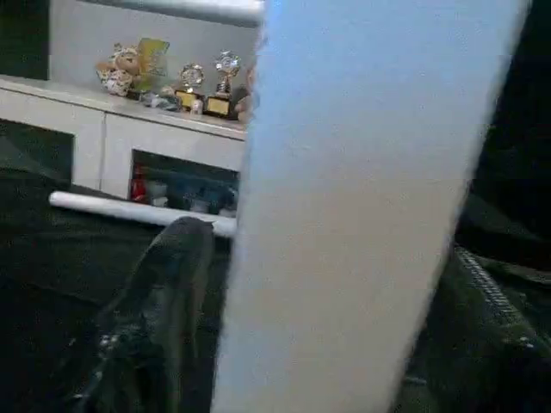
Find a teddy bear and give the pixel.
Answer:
(121, 69)

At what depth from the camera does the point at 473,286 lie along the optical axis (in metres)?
0.07

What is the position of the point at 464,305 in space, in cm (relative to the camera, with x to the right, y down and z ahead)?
(3.9, 2.0, 6.9)

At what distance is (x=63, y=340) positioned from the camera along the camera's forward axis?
258mm

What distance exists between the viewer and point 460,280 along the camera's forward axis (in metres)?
0.07

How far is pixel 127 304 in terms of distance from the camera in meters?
0.07

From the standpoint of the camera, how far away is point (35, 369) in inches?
8.97

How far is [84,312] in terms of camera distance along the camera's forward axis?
0.29 m

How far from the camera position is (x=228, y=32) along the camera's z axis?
2.624ft

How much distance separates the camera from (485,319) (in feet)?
0.21
